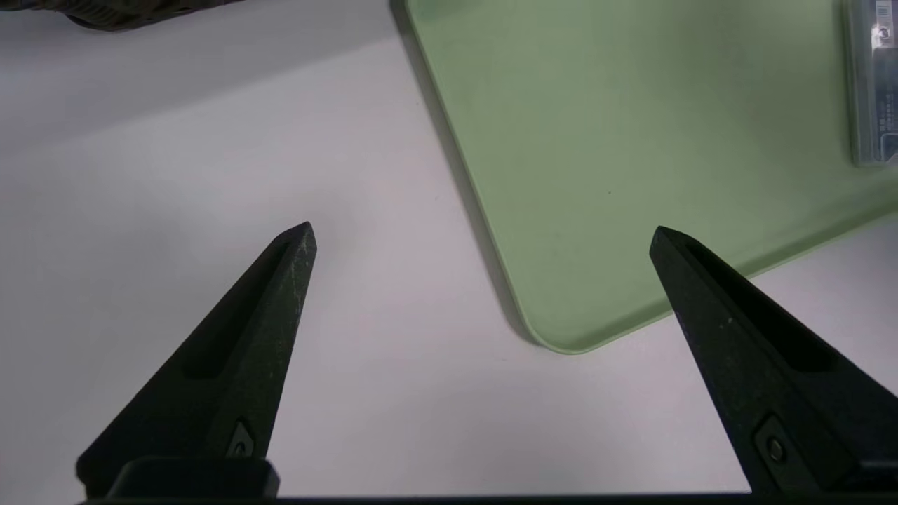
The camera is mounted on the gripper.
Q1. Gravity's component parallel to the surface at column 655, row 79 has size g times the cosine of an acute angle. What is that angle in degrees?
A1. 90°

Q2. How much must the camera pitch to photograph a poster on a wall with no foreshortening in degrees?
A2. 80°

